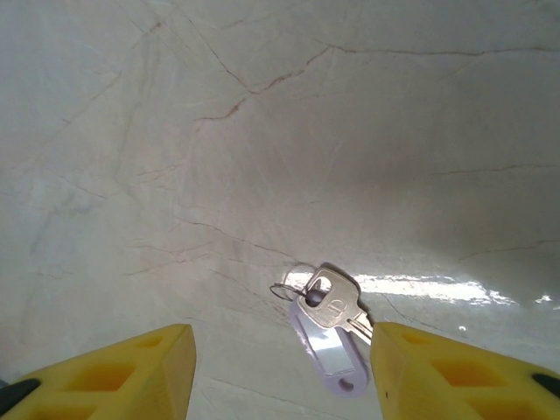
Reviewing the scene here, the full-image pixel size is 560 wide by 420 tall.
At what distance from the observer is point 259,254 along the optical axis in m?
0.155

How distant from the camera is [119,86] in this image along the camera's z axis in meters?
0.174

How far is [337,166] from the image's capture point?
125 mm

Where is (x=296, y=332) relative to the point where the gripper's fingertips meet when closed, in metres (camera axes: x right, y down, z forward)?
(0.008, 0.020, 0.063)

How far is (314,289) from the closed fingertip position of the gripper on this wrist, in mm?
52

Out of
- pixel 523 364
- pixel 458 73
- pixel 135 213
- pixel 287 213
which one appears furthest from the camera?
pixel 135 213

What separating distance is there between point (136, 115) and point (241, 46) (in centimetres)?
7.1

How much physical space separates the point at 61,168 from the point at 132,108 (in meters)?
0.087

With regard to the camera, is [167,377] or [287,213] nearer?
[167,377]

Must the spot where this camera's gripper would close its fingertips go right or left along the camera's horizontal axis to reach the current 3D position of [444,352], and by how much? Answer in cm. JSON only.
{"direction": "right", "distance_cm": 3.4}

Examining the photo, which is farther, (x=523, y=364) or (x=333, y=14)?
(x=333, y=14)

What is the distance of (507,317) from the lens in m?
0.109

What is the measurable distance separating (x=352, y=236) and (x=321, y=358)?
0.195ft

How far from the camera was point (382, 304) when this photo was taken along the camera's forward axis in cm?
13.0

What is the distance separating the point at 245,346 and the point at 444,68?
5.86 inches

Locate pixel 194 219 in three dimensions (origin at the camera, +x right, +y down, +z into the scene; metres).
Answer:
(-0.040, 0.004, 0.171)

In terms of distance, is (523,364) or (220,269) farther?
(220,269)

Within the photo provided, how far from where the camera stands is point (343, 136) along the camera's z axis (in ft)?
0.397

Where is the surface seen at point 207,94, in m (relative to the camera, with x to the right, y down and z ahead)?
(-0.029, -0.050, 0.147)

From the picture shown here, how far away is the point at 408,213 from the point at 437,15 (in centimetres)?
6.0

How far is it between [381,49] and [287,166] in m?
0.052

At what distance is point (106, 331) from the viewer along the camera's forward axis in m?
0.248

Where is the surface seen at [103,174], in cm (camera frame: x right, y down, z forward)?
(-10.1, -2.1, 20.1)

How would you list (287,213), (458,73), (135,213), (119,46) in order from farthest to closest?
(135,213) → (119,46) → (287,213) → (458,73)

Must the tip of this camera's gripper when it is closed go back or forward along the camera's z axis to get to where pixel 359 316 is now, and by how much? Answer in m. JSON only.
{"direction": "forward", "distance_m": 0.043}

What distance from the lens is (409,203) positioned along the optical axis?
0.115m

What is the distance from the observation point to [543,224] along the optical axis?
9.7 cm
